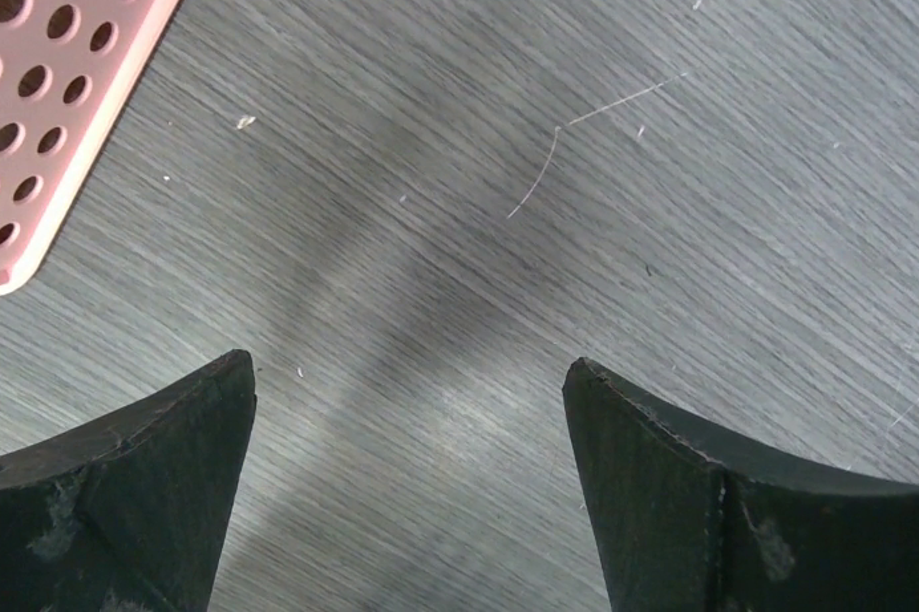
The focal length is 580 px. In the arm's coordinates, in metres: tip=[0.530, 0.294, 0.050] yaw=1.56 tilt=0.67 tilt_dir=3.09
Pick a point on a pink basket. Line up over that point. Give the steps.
Pink basket: pixel (5, 57)
Spot straight below the gripper: (406, 340)
Gap right in the picture ~ -0.083 m
Gap up in the picture ~ 0.073 m
Picture right, in the arm's axes = (cos(yaw), sin(yaw)) = (cos(1.56), sin(1.56)) = (0.011, 1.000)
Picture up, in the arm's axes = (-sin(yaw), cos(yaw)) = (-1.000, 0.011)
Move = gap right * picture right + gap up * picture up = -0.083 * (0.011, 1.000) + 0.073 * (-1.000, 0.011) = (-0.074, -0.082) m
Goal = tip + move = (0.530, 0.294) + (-0.074, -0.082) = (0.456, 0.212) m
Length of the move = sqrt((-0.074)**2 + (-0.082)**2) = 0.110 m
Already lined up (within 0.02 m)? 0.110 >= 0.02, so no
